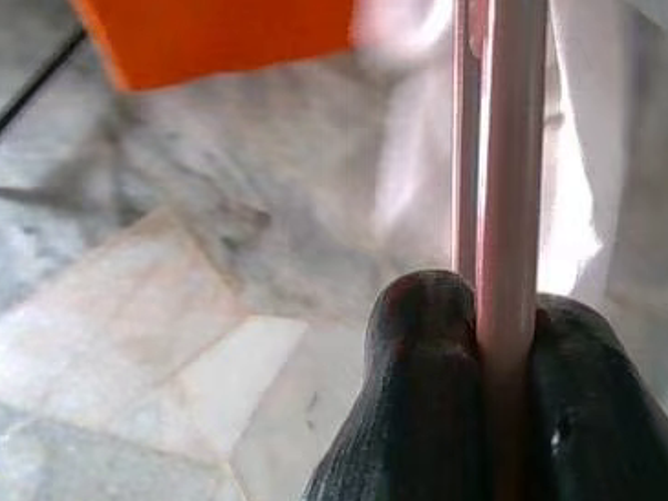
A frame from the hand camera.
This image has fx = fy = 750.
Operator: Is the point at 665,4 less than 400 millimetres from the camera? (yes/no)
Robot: no
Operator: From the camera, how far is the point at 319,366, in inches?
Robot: Maybe 29.9 inches.
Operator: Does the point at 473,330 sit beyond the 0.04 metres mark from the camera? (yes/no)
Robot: yes
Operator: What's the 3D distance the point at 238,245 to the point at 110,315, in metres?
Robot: Just about 0.160 metres.
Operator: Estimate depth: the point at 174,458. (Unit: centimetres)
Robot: About 75.7 centimetres.
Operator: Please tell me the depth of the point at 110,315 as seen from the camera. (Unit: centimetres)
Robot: It's roughly 85.9 centimetres from the lens.
